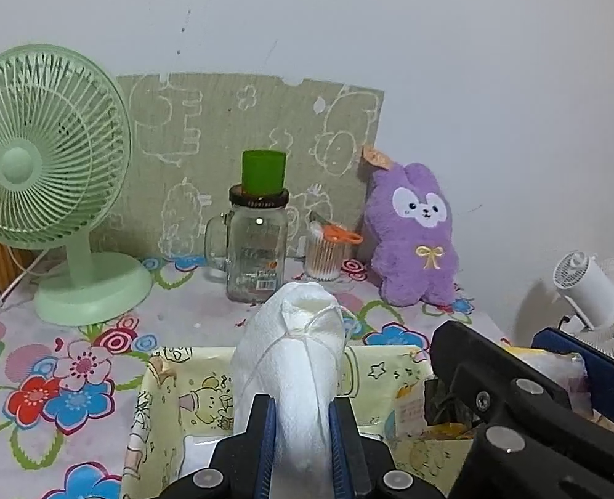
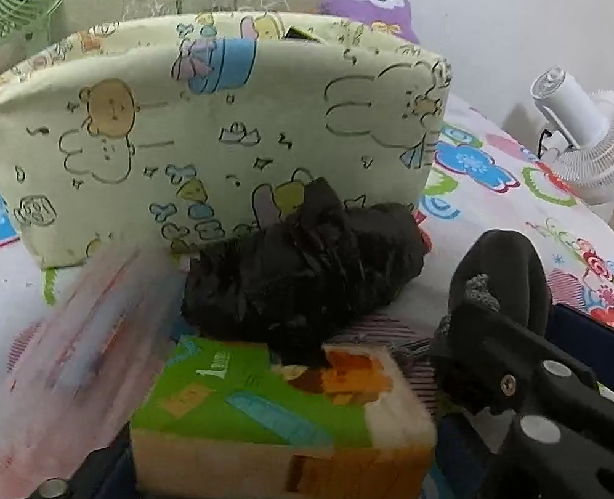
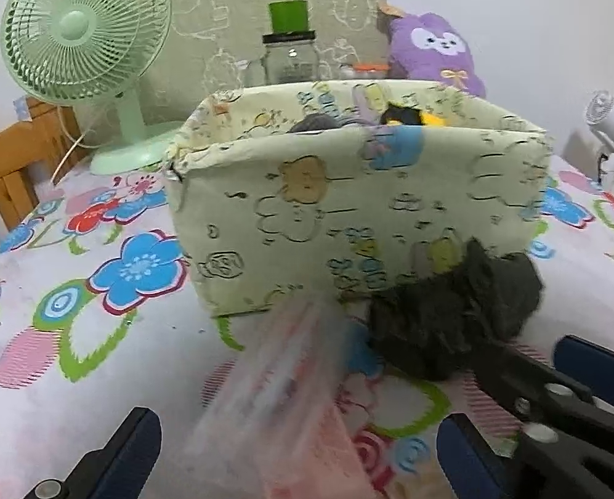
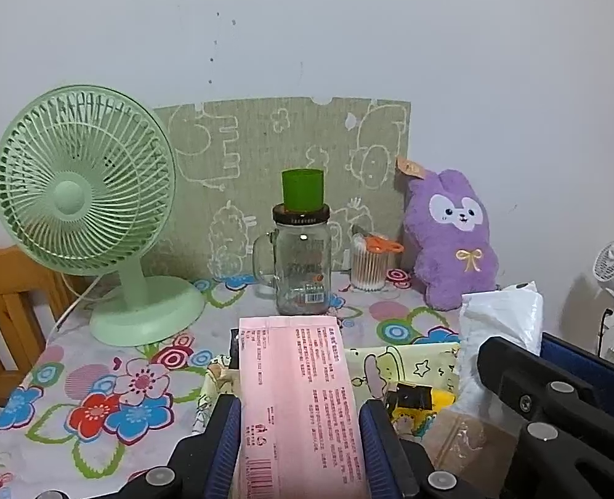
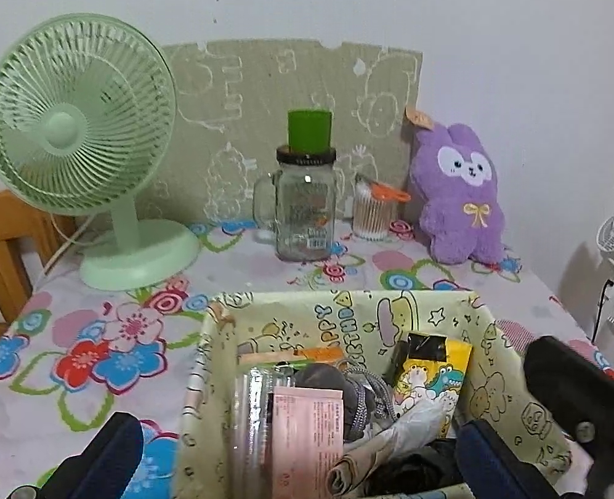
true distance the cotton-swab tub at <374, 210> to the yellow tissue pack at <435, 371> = 31.8 cm
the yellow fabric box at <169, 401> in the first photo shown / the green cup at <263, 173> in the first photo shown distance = 27.6 cm
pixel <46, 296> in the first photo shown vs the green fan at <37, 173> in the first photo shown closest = the green fan at <37, 173> in the first photo shown
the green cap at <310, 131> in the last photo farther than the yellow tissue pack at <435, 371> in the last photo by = 18.3 cm
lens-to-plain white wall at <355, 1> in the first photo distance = 47.0 cm
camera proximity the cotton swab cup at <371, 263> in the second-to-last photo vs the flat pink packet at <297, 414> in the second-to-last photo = the flat pink packet
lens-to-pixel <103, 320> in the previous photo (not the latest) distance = 46.0 cm
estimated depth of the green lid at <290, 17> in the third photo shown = 43.3 cm
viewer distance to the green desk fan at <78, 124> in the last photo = 28.6 cm
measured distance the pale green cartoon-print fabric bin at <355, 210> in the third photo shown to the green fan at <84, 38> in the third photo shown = 37.4 cm
